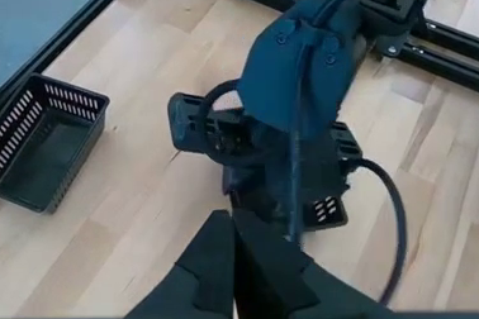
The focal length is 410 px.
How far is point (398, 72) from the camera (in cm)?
56.8
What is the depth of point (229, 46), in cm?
59.2
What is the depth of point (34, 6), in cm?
178.8
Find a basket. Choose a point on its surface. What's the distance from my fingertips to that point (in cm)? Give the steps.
Where the fingertips would meet: pixel (232, 236), depth ≈ 10.9 cm
Basket: pixel (29, 155), depth ≈ 50.8 cm
Forward = object depth − fingertip depth = 50.8 − 10.9 = 39.9 cm
Right of the fingertips ≈ -21.2 cm
Down from the fingertips ≈ -3.3 cm
Total distance = √(forward² + right² + down²) = √(39.9² + (-21.2)² + (-3.3)²) = 45.3 cm
